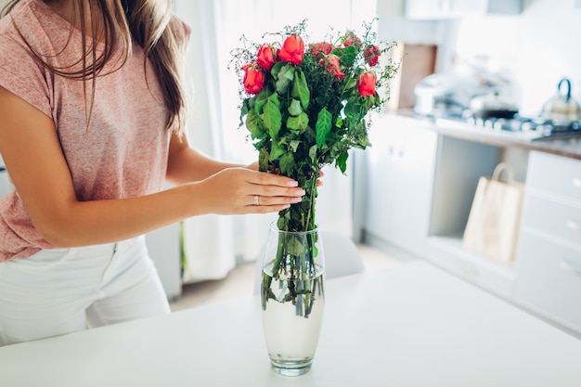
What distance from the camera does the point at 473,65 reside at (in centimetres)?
325

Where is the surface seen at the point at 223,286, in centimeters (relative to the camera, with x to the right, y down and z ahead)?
(-37, 51, 286)

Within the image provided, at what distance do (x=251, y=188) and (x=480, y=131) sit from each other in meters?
2.05

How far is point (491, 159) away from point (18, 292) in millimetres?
2693

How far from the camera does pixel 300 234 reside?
2.60 feet

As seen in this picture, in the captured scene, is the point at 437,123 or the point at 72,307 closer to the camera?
the point at 72,307

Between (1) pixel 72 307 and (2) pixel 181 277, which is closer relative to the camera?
(1) pixel 72 307

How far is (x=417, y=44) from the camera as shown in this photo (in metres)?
3.39

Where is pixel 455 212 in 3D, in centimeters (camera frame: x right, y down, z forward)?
(96, 11, 303)

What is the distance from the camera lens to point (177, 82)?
1.14 m

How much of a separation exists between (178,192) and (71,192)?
20 centimetres

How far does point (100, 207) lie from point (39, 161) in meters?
0.13

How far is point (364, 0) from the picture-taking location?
286cm

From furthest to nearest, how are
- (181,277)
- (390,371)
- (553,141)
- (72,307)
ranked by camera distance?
(181,277) → (553,141) → (72,307) → (390,371)

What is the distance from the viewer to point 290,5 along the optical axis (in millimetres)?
2842

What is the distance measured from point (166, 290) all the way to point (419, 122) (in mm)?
1631

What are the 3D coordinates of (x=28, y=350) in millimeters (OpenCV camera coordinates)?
(-465, 278, 923)

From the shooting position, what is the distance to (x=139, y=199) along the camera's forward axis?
932 millimetres

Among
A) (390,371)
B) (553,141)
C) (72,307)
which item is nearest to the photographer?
(390,371)

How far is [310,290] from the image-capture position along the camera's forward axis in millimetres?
817

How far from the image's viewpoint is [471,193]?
3055 millimetres

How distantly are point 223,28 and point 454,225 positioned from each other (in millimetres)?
1715

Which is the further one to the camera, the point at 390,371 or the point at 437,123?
the point at 437,123
